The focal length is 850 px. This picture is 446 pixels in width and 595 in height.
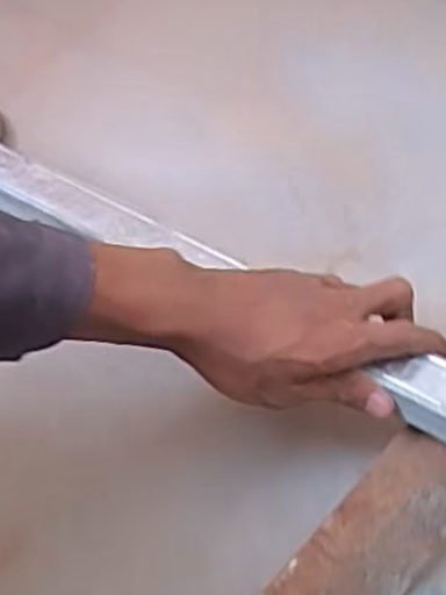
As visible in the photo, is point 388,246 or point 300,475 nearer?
point 300,475

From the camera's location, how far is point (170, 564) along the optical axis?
1.546 ft

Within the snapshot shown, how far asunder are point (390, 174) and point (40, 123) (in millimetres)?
258

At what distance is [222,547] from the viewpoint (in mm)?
471

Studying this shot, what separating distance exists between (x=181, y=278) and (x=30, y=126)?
0.295m

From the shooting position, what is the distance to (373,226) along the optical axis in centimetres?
56.6

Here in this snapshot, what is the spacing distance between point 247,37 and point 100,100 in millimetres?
126

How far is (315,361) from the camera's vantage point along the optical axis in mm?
404

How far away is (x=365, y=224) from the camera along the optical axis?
568mm

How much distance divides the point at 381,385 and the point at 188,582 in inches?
6.10

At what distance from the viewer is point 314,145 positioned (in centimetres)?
61.2

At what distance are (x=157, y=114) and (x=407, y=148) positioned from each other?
187mm

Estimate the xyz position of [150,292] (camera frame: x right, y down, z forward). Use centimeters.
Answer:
(-3.1, -0.2, 38.2)

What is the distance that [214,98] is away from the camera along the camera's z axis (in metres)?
0.649

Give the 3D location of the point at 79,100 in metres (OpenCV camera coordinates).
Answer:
(-0.104, -0.145, 0.652)

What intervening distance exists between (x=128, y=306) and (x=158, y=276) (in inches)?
1.04

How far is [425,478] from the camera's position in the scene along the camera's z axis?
440 millimetres

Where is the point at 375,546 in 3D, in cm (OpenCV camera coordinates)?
(7.9, 12.9, 42.8)

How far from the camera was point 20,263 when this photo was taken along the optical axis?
349mm
